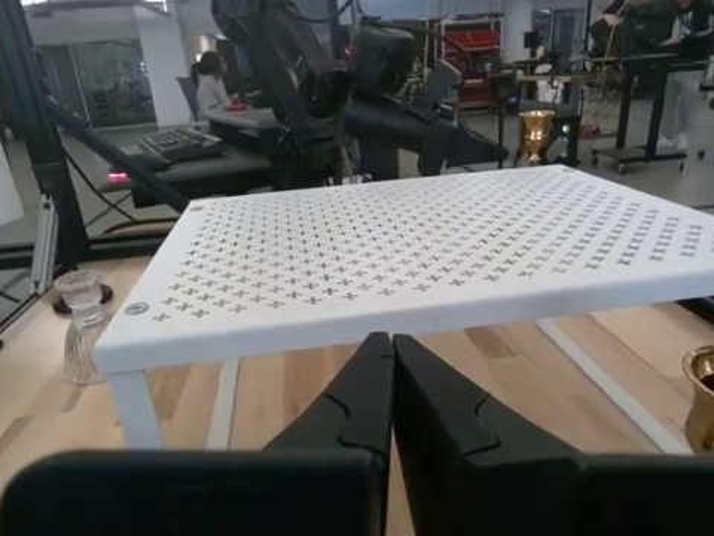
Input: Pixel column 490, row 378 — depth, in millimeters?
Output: It's roughly 397 mm from the lens.
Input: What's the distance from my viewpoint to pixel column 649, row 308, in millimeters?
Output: Maybe 484 mm.
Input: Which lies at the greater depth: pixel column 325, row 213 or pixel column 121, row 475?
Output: Pixel column 325, row 213.
